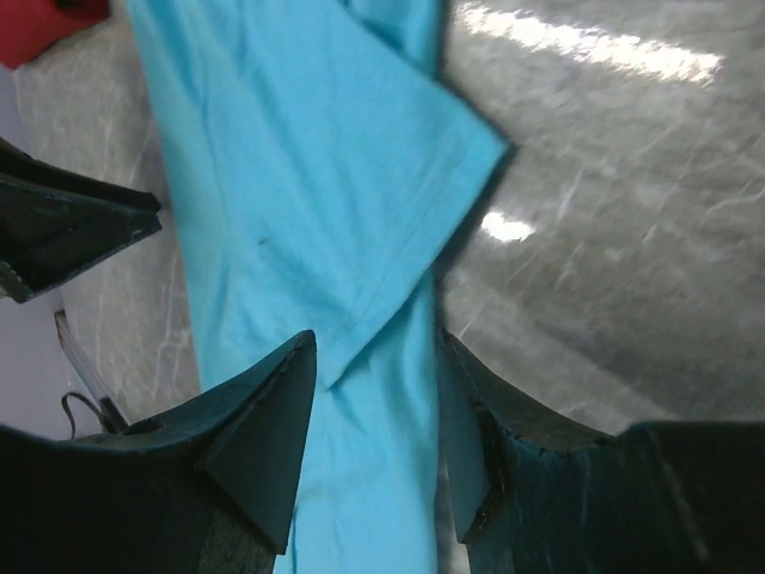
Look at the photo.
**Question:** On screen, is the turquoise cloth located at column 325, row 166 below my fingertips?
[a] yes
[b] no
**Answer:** [b] no

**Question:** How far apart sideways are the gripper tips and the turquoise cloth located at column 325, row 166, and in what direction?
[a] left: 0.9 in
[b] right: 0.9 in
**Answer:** [a] left: 0.9 in

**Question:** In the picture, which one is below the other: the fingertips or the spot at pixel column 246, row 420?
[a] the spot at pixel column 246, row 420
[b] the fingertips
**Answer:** [a] the spot at pixel column 246, row 420

